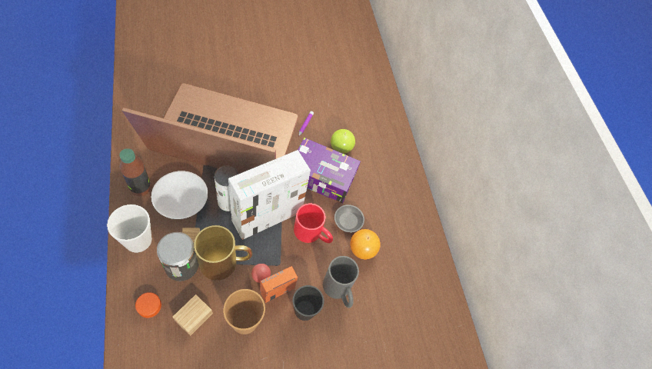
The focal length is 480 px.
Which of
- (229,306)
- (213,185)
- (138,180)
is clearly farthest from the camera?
(213,185)

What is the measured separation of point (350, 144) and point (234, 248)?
1.417ft

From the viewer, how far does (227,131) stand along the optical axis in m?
1.258

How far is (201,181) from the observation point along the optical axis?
116.0 cm

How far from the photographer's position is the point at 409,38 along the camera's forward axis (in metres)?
1.342

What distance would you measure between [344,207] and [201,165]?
37.8 cm

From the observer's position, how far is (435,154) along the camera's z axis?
124.7 cm

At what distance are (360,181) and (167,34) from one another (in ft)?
2.392

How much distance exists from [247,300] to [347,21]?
96.9 cm

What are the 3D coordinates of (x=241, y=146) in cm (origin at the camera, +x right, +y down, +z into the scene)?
(-18.1, -8.2, 102.6)

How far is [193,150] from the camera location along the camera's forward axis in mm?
1128

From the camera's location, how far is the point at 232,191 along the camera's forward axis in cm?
98.5

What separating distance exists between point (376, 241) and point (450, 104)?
1.219 feet

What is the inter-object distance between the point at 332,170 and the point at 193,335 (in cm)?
49.4

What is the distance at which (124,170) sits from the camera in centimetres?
105.3

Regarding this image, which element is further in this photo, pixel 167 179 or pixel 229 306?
pixel 167 179

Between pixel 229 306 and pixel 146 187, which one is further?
pixel 146 187

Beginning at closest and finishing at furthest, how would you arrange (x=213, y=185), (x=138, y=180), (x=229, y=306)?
(x=229, y=306) → (x=138, y=180) → (x=213, y=185)

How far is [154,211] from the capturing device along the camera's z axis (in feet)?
3.723

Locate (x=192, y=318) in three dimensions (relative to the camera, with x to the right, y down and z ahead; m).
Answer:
(-0.278, 0.280, 0.996)

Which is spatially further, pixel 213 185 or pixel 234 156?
pixel 213 185

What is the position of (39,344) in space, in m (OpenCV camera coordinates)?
(-0.986, 0.552, 1.643)

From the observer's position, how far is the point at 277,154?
124.3 cm
